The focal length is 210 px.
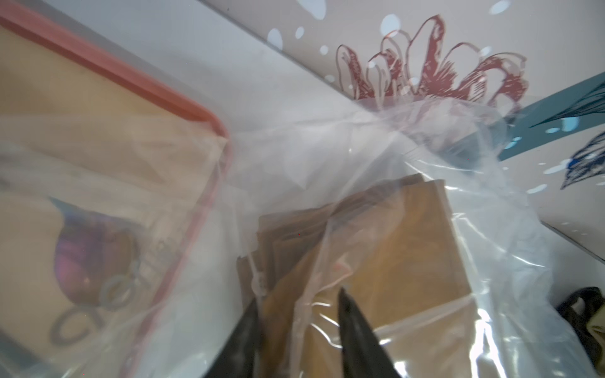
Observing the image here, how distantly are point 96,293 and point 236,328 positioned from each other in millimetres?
119

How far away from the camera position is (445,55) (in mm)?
215

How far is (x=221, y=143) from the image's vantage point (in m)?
0.172

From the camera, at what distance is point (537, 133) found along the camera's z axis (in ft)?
0.903

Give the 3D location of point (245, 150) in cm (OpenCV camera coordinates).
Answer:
(-4.9, -2.8, 18.7)

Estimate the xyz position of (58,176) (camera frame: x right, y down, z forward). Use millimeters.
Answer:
(-149, -5, 130)

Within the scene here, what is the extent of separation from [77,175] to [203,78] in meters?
0.111

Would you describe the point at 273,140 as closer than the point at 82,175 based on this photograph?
No

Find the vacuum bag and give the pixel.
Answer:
(490, 262)

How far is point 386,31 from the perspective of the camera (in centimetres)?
20.8

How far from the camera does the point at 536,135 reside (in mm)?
279

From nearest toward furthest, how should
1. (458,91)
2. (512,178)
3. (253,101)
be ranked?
(253,101)
(458,91)
(512,178)

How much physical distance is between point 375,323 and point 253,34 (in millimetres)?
276

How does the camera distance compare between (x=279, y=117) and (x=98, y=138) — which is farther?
(x=279, y=117)

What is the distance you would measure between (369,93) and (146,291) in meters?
0.289

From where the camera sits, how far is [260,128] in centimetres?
19.7

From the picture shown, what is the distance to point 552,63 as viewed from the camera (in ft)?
0.663

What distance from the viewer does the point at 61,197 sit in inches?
5.10
